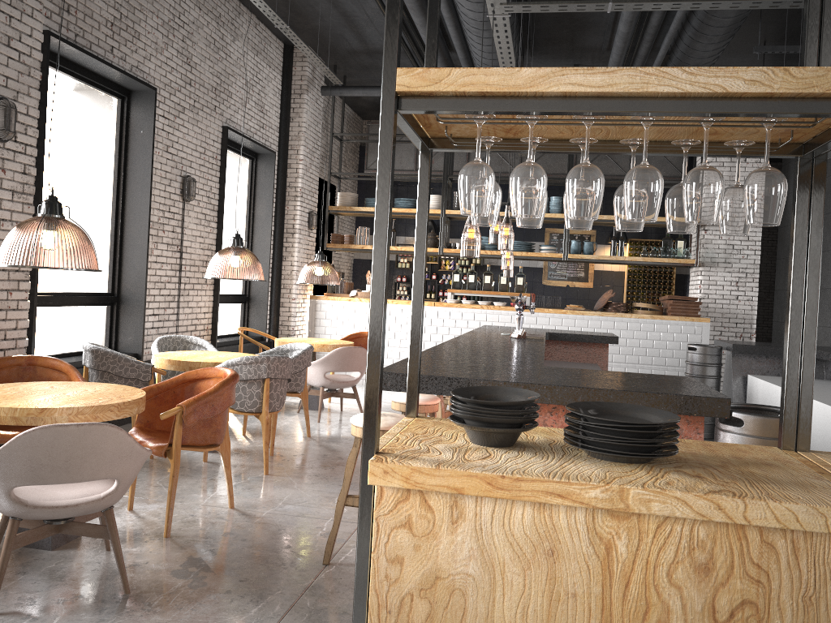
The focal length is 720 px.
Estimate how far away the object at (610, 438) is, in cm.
199.1
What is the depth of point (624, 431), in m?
1.972
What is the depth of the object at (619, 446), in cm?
199.0
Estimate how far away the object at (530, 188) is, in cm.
219.9
